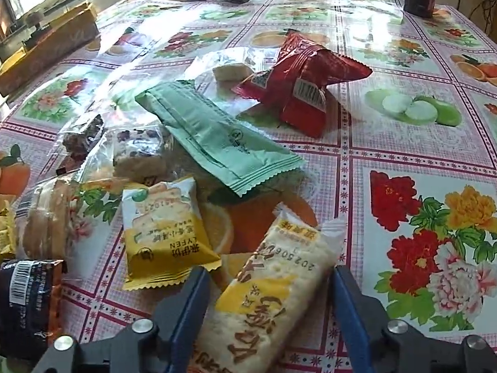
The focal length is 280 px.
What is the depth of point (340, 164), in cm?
16.5
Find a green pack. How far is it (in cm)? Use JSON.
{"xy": [237, 154], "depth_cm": 15.3}
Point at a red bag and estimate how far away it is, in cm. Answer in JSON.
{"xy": [295, 86], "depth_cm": 17.3}
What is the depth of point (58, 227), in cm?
13.2
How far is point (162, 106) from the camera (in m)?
0.175
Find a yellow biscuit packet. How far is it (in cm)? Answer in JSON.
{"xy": [166, 239], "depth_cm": 12.7}
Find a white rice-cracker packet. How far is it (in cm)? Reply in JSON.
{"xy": [244, 331], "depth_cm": 9.6}
